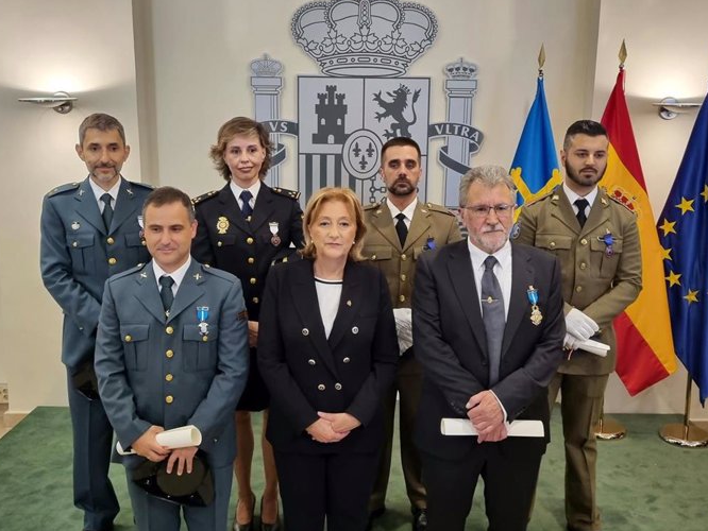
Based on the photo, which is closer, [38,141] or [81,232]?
[81,232]

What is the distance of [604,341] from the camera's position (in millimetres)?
2643

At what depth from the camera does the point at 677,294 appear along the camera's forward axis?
12.4 ft

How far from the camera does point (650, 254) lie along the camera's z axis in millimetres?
3782

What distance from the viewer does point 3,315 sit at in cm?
415

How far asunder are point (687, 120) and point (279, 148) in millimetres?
2687

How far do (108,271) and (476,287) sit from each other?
149 cm

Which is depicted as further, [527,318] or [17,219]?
[17,219]

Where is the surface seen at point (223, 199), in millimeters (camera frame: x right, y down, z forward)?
(-552, -281, 2614)

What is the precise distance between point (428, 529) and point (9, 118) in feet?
11.8

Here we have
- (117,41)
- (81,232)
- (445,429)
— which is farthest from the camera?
(117,41)

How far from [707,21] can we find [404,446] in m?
3.28

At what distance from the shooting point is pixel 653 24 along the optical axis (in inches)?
154

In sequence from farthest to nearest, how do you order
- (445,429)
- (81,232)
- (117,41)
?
(117,41) > (81,232) > (445,429)

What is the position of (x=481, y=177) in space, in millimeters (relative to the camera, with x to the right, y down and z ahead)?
(430, -297, 2090)

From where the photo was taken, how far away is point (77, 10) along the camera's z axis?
3.90m

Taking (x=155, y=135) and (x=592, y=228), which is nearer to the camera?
(x=592, y=228)

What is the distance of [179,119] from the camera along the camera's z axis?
4262mm

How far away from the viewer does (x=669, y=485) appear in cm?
333

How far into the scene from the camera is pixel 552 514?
2988 millimetres

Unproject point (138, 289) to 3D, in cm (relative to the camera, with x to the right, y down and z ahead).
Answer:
(-72, 8, 205)

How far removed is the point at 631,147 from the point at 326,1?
218 cm

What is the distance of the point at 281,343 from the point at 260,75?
2.61 m
